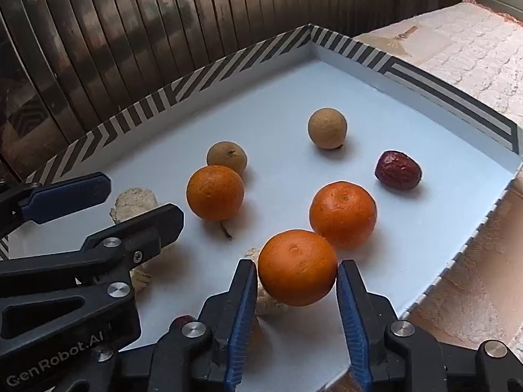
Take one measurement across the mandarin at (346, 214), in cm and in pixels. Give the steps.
Physical size ≈ 3.3 cm
Endpoints: (317, 192), (371, 233)
Apparent size = √((371 − 317)² + (233 − 192)²) = 68 px
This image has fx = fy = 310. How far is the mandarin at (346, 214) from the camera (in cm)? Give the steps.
Distance from the camera = focal length × physical size / apparent size = 310 × 3.3 / 68 = 15.0 cm
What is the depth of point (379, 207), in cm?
17.5
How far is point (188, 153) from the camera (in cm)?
21.8
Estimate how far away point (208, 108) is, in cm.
25.1
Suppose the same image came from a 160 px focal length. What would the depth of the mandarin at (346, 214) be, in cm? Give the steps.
Distance from the camera = focal length × physical size / apparent size = 160 × 3.3 / 68 = 7.8 cm
